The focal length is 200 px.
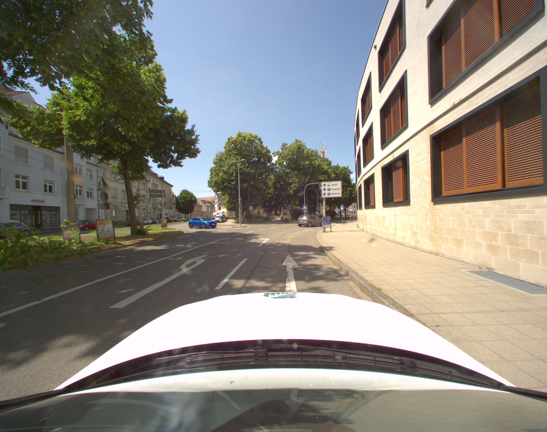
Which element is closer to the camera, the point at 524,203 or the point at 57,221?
the point at 524,203

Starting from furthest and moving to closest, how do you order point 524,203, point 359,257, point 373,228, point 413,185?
point 373,228, point 413,185, point 359,257, point 524,203

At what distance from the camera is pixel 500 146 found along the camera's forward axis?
4.43 metres

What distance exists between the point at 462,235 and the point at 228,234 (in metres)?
14.7

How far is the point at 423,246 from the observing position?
7068 mm

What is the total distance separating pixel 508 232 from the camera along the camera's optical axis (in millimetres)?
4093

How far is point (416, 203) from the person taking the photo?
732 cm

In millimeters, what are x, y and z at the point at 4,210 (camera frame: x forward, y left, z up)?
(21709, 28901, 457)

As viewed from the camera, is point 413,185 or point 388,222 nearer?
point 413,185

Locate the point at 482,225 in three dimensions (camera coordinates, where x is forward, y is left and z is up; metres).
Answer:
(4.66, -4.68, -0.24)

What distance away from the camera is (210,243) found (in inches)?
456

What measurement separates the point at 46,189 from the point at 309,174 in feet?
134

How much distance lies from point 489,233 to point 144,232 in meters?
18.2

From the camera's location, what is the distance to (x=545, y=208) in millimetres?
3446

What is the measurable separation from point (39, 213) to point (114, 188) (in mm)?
17790

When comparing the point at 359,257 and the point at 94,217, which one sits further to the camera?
the point at 94,217

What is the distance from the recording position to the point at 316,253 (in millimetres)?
8082

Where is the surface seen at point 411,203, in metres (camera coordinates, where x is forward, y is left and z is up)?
(7.70, -5.06, 0.42)

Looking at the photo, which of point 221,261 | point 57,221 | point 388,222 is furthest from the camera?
point 57,221

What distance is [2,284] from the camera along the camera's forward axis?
4.80 meters

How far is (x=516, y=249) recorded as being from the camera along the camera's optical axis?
3.96 m

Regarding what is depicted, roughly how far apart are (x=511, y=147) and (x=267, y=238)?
11.5 meters

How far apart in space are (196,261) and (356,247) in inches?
249
